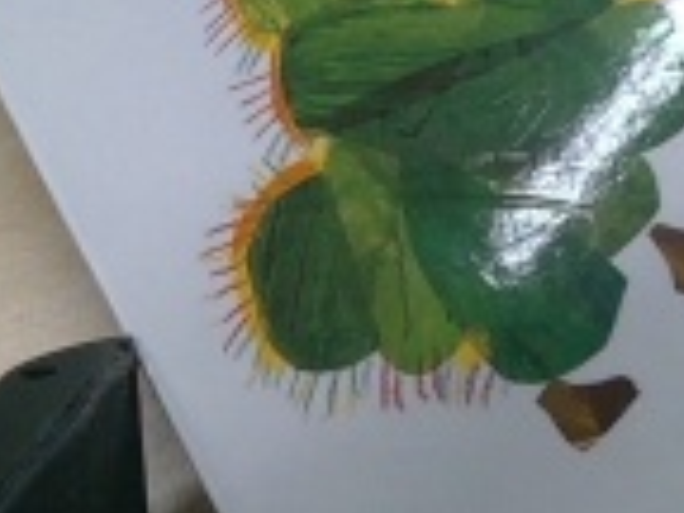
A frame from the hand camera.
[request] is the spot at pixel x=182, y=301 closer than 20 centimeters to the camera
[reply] Yes.
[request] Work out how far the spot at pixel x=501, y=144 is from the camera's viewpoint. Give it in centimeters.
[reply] 7.9 centimeters.
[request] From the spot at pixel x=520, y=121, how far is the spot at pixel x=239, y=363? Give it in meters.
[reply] 0.030 meters.
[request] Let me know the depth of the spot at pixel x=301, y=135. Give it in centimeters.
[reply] 8.7 centimeters.
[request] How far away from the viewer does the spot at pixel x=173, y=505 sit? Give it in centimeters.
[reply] 10.7 centimeters.
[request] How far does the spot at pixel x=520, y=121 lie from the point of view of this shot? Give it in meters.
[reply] 0.079 meters.
